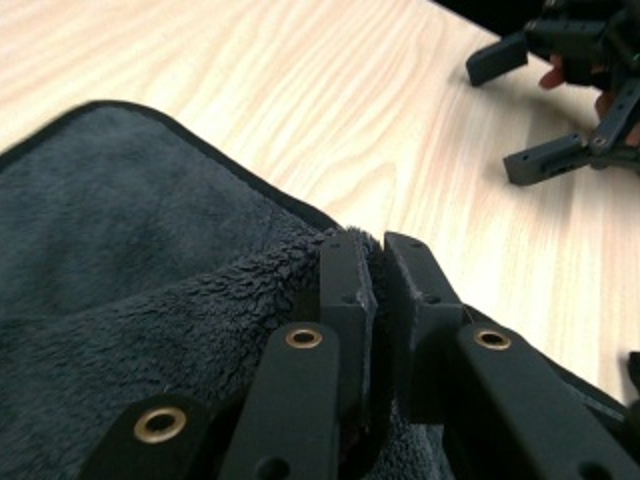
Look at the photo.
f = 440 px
Operator: From this vantage point, how far off is the spot at column 333, row 145, in centimeters? Return JSON.
Robot: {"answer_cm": 24.1}
Operator: Which one is more distant from the lens: the spot at column 521, row 185 or the spot at column 167, row 339? Return JSON.
Robot: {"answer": "spot at column 521, row 185"}
Operator: How far from the camera would you say the spot at column 87, row 27 is, in centimeters? Return JSON.
Robot: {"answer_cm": 24.5}
Operator: Say how much deeper the spot at column 361, row 83 sits than the spot at column 209, row 431. I need it in centimeters. Return JSON.
Robot: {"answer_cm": 22.4}
